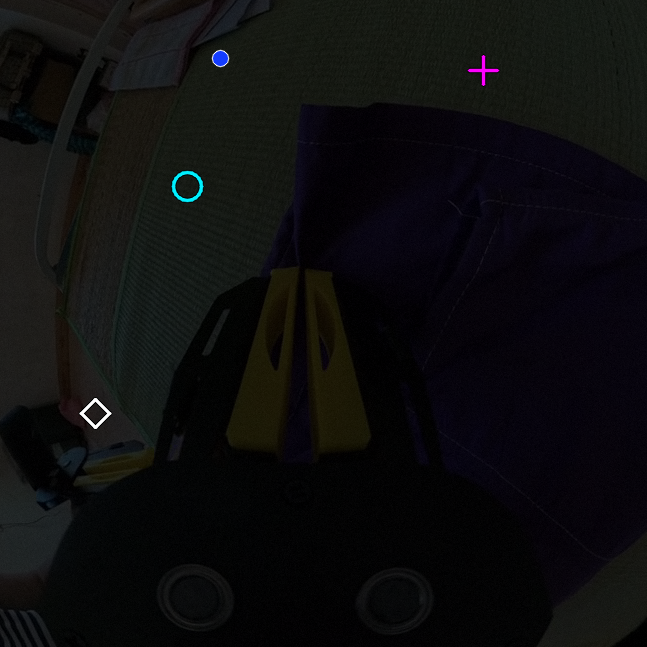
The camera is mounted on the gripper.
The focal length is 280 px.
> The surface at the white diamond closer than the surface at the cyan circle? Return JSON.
{"estimate": false}
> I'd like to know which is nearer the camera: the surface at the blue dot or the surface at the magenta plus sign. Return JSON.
{"estimate": "surface at the magenta plus sign"}
